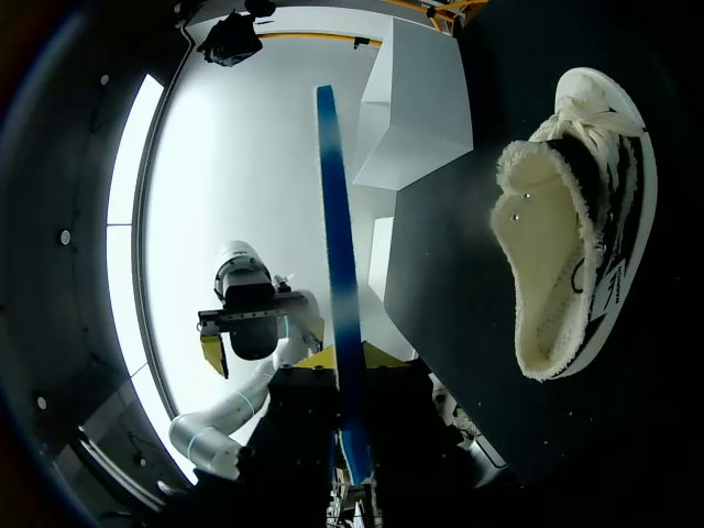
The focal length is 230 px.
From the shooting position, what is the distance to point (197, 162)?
4.247 ft

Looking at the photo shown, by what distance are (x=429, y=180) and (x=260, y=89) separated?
1593 mm

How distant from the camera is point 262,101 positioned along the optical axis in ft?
4.155

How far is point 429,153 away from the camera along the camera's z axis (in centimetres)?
35.0

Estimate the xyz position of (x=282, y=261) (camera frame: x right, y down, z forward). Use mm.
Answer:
(-470, -6, 1472)

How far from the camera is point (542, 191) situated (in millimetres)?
115

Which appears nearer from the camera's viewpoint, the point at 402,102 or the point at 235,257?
the point at 402,102

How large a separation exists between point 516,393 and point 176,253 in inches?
76.09

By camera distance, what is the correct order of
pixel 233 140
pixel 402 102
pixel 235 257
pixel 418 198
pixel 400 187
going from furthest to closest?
1. pixel 233 140
2. pixel 400 187
3. pixel 418 198
4. pixel 235 257
5. pixel 402 102

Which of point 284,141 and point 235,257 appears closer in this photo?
point 235,257

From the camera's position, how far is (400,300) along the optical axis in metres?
0.586

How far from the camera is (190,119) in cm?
122.1

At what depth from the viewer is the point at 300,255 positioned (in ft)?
4.864

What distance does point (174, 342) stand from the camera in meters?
1.336

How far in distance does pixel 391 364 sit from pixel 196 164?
1.845 m

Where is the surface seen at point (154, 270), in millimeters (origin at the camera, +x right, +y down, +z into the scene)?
(-1609, 64, 1352)

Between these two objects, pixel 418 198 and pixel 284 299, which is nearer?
pixel 284 299

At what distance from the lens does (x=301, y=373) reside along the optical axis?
0.255 feet

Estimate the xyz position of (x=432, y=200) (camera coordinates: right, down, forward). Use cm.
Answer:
(16.0, -12.5, 44.0)

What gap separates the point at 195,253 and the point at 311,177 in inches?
39.25

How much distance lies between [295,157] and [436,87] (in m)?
1.276

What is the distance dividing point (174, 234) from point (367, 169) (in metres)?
1.626

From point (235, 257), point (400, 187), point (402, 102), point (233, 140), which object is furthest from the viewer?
point (233, 140)
